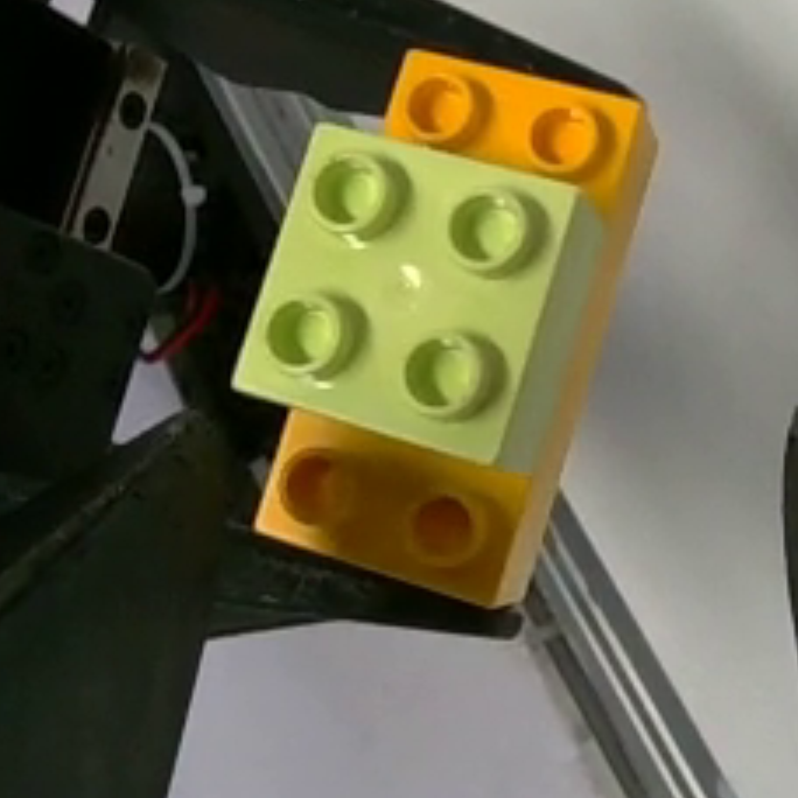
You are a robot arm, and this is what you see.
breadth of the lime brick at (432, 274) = 3.5cm.
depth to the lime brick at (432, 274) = 14.8cm.
